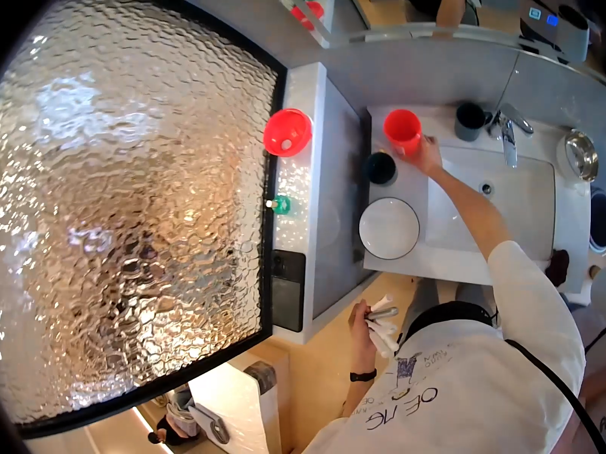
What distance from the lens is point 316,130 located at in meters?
0.433

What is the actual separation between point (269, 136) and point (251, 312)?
1.159ft

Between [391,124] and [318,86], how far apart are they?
0.186 m

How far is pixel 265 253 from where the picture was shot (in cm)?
47.1

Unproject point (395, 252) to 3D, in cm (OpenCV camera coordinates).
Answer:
(26.4, 7.2, 62.5)

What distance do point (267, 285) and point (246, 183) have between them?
0.700 feet

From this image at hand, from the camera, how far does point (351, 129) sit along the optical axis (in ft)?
2.101

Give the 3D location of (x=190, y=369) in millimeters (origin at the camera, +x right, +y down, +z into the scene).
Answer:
(-194, 233, 303)

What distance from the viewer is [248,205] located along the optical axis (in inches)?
16.72

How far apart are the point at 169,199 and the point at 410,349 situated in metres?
0.524

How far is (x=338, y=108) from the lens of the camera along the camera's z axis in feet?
1.872

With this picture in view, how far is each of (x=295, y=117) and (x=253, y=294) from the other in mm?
362

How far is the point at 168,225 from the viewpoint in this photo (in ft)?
0.950

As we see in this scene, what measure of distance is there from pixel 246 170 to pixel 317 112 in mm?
181

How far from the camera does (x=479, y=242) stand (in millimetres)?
346

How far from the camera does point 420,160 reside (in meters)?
0.520

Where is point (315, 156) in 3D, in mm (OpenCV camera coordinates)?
(23, -137, 437)

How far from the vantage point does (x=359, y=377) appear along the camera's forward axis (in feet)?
1.376
